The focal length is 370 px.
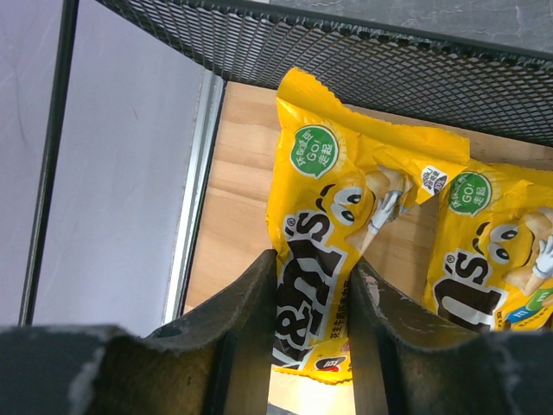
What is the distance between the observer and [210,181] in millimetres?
189

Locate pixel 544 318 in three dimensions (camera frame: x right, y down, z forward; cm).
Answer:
(9.6, 4.0, 12.4)

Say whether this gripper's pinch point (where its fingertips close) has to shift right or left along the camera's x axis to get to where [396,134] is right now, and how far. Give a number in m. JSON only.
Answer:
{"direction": "right", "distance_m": 0.023}

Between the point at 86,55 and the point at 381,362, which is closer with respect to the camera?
the point at 381,362

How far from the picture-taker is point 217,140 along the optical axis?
18.6 cm

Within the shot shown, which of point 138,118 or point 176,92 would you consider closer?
point 138,118

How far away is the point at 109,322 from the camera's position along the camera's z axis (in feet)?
1.252

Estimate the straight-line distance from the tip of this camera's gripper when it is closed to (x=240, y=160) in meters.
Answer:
0.061

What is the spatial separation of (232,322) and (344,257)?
49mm

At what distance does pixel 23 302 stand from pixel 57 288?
218 mm

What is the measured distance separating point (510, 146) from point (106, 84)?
28.9cm

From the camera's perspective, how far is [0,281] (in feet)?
0.883

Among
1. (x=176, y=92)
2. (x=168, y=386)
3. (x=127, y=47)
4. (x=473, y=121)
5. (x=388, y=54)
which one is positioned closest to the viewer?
(x=168, y=386)

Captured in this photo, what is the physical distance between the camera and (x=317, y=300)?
0.121 m

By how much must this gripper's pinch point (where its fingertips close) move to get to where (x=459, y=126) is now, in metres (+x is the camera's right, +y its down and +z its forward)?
(0.063, -0.053, 0.002)

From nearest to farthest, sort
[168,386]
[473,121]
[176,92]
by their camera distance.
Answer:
[168,386], [473,121], [176,92]

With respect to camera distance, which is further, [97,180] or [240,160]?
[97,180]

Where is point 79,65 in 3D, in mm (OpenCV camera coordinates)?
(-139, -101, 280)

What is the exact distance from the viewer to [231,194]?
0.185m

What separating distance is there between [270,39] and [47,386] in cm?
10.5

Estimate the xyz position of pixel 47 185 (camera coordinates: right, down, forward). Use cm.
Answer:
(-6.6, -0.6, 11.6)

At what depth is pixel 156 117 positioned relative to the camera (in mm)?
367

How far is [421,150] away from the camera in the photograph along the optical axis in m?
0.111

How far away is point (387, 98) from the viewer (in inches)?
5.60

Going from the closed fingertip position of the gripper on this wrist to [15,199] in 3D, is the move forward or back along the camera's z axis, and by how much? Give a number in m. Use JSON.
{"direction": "forward", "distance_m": 0.115}

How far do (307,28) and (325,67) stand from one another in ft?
0.113

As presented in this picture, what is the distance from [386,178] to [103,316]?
342mm
